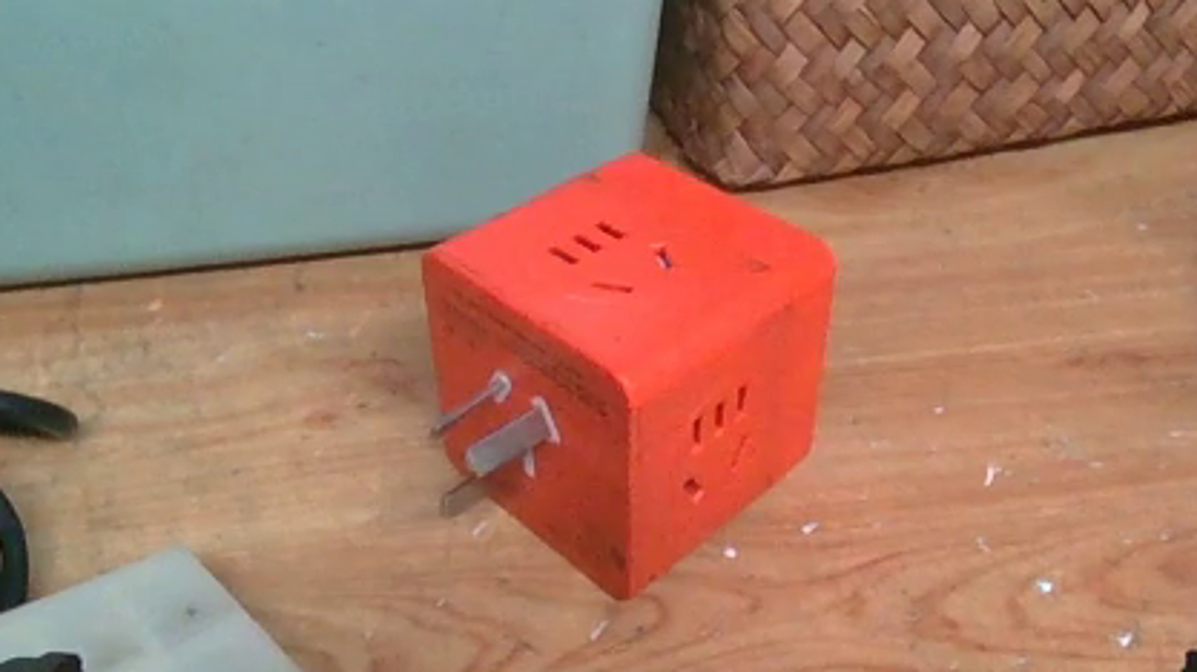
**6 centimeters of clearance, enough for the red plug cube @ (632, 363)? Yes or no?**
No.

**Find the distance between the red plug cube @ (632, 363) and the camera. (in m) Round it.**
0.19

